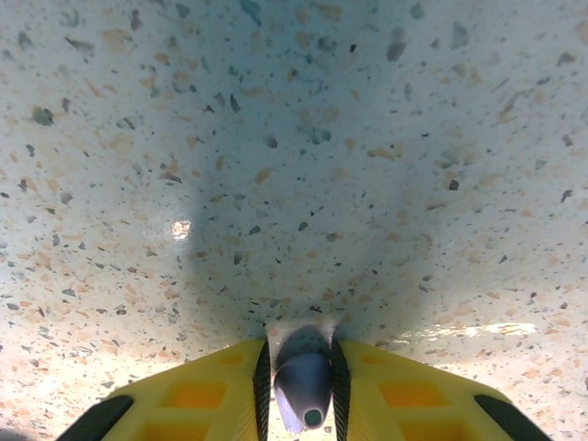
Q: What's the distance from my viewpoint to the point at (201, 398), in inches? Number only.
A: 2.7
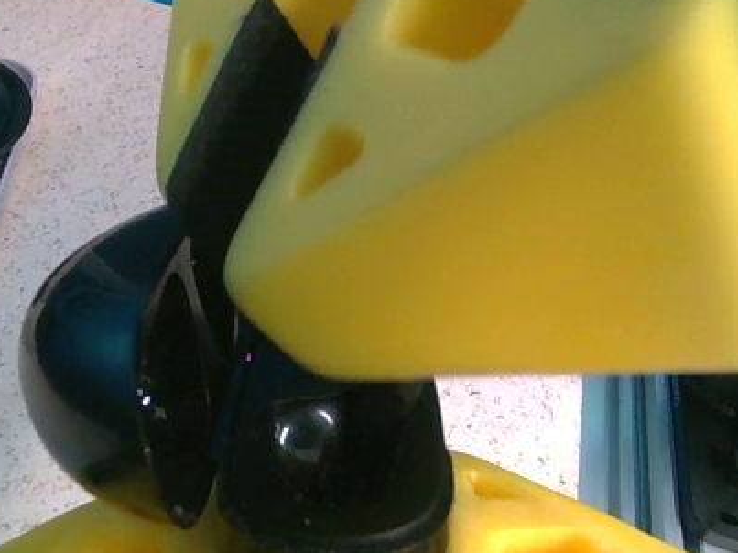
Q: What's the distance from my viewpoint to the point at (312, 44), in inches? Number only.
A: 2.5
